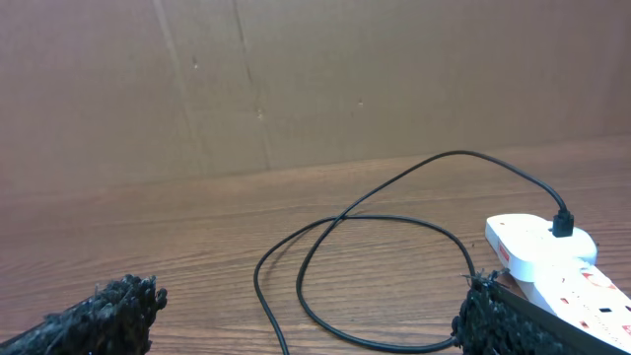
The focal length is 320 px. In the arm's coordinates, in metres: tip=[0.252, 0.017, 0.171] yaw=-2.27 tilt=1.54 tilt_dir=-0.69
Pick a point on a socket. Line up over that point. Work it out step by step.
Socket: at (537, 247)
Where the gripper would land: below the picture
Offset right in the picture ≈ 0.176 m
Offset up in the picture ≈ 0.152 m
Picture right, in the arm's axes = (cos(yaw), sin(yaw)) = (cos(-2.27), sin(-2.27)) = (-0.644, -0.765)
Picture up, in the arm's axes = (-sin(yaw), cos(yaw)) = (0.765, -0.644)
Move = offset right * picture right + offset up * picture up = 0.176 * (-0.644, -0.765) + 0.152 * (0.765, -0.644) = (0.003, -0.233) m
Goal = tip + move = (0.252, 0.017) + (0.003, -0.233) = (0.255, -0.216) m
Length of the move = sqrt(0.003^2 + (-0.233)^2) = 0.233 m
Lined up before moving (within 0.02 m)? 0.233 >= 0.02, so no
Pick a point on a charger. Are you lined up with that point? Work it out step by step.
Charger: at (563, 225)
Where the gripper would land: below the picture
Offset right in the picture ≈ 0.198 m
Offset up in the picture ≈ 0.157 m
Picture right, in the arm's axes = (cos(yaw), sin(yaw)) = (cos(-2.27), sin(-2.27)) = (-0.644, -0.765)
Picture up, in the arm's axes = (-sin(yaw), cos(yaw)) = (0.765, -0.644)
Move = offset right * picture right + offset up * picture up = 0.198 * (-0.644, -0.765) + 0.157 * (0.765, -0.644) = (-0.007, -0.253) m
Goal = tip + move = (0.252, 0.017) + (-0.007, -0.253) = (0.245, -0.236) m
Length of the move = sqrt((-0.007)^2 + (-0.253)^2) = 0.253 m
Lined up (within 0.02 m)? 0.253 >= 0.02, so no
